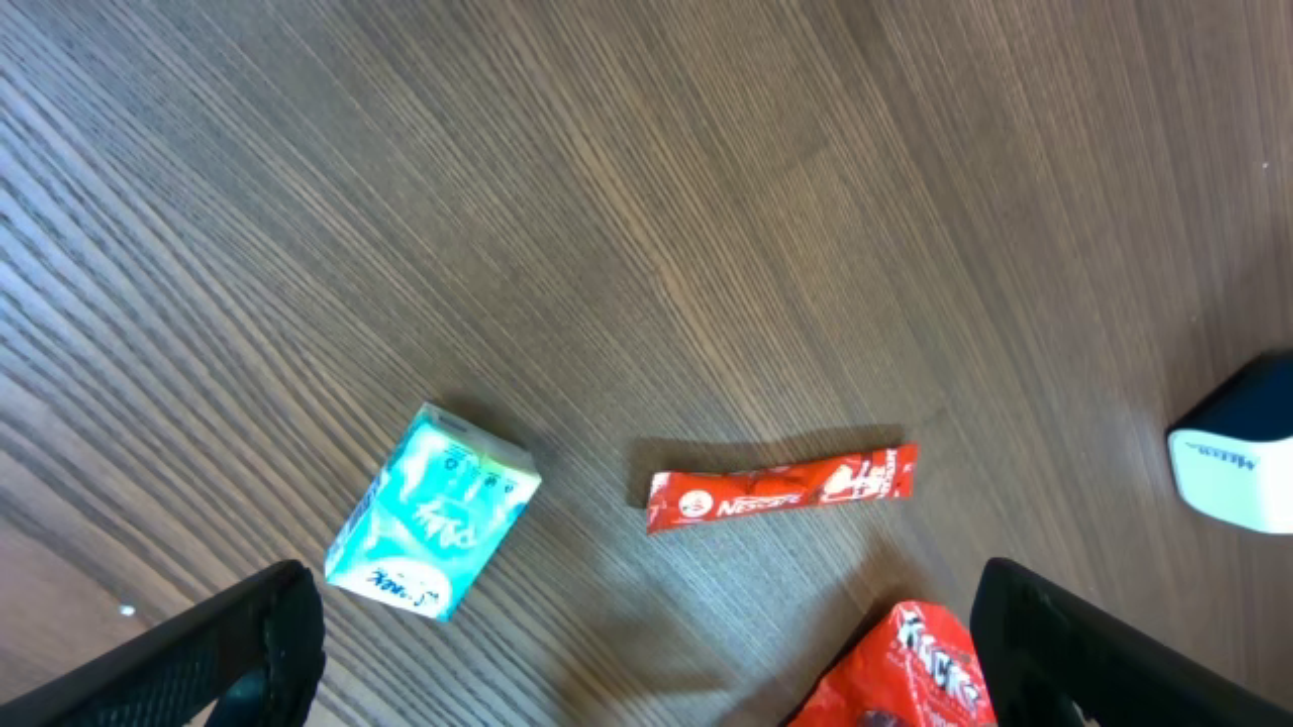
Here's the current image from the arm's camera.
Width of the packet located at [455, 483] please.
Answer: 2.0 inches
For this image, determine the depth of the packet located at [455, 483].
Answer: 9.6 inches
Please estimate the real-world length of the packet located at [455, 483], taking its longest visible dimension.
Answer: 2.9 inches
